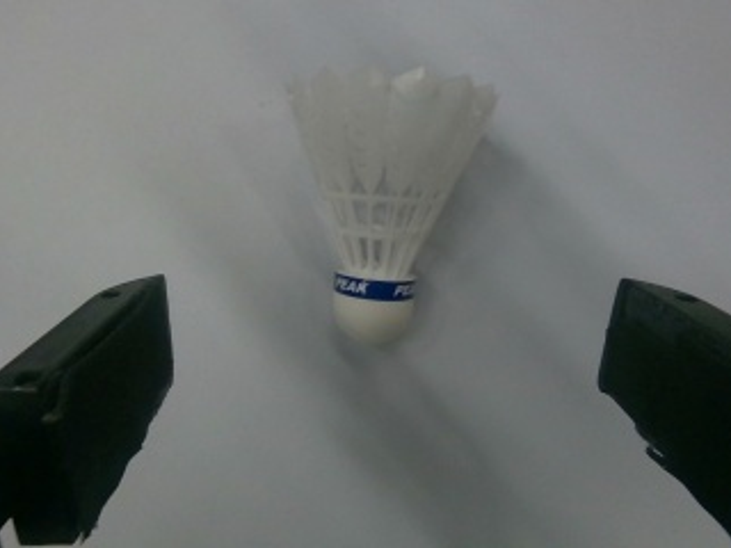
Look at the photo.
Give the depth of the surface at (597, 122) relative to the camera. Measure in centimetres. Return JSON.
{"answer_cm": 18.9}
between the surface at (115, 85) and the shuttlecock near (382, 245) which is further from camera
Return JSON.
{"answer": "surface at (115, 85)"}
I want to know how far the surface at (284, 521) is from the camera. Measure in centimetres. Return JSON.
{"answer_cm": 16.5}
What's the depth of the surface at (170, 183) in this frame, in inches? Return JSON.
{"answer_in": 6.9}
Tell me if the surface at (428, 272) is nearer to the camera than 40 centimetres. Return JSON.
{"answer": true}
